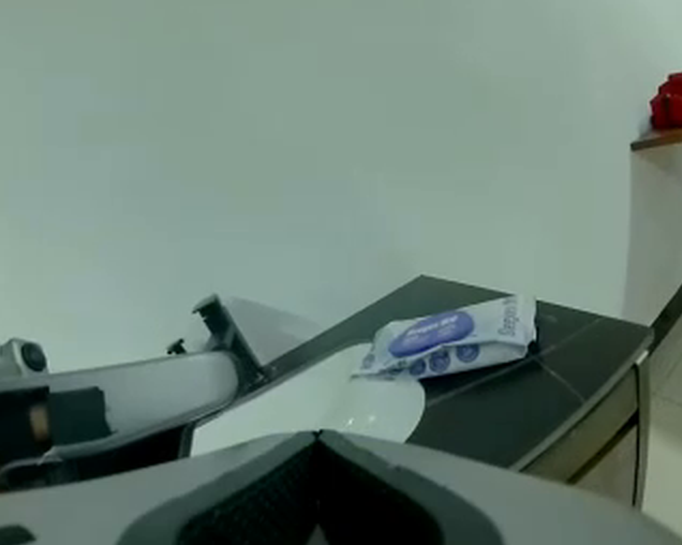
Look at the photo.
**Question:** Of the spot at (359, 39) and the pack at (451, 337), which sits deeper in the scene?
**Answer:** the spot at (359, 39)

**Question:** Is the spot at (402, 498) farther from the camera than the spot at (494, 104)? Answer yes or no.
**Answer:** no

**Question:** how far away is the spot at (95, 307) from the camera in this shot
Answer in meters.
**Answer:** approximately 0.545 meters

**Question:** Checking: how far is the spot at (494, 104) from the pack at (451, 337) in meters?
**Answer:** approximately 0.661 meters

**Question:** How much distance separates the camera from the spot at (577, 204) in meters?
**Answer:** approximately 0.799 meters

